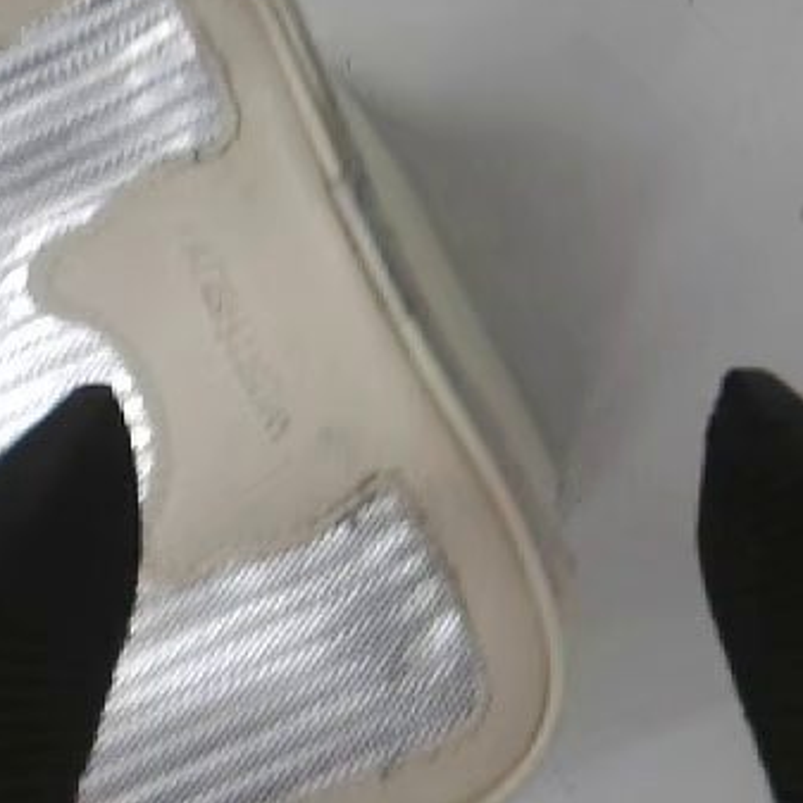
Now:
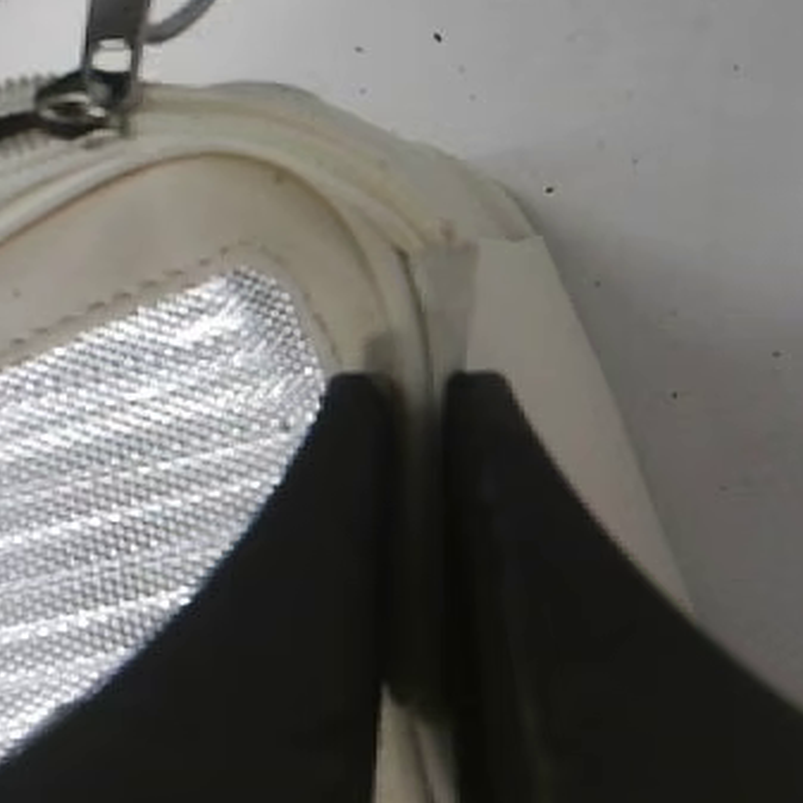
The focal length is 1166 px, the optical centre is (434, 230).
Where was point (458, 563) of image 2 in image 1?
on the gripper
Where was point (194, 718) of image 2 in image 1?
on the gripper
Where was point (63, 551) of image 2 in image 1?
[52, 144]
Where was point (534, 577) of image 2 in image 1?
on the gripper
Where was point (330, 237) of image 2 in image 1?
out of view
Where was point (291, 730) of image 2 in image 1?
on the gripper
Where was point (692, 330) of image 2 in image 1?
[455, 141]
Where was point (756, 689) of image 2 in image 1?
on the gripper
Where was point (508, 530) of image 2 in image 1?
on the gripper
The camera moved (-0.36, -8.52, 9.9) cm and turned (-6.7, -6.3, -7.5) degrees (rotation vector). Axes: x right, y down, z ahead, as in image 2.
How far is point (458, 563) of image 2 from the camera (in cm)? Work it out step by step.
In image 1: it moves with the camera, so can't triangulate
Depth ≈ 9.8 cm
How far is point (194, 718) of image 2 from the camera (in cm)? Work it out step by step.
In image 1: it moves with the camera, so can't triangulate
Depth ≈ 6.6 cm
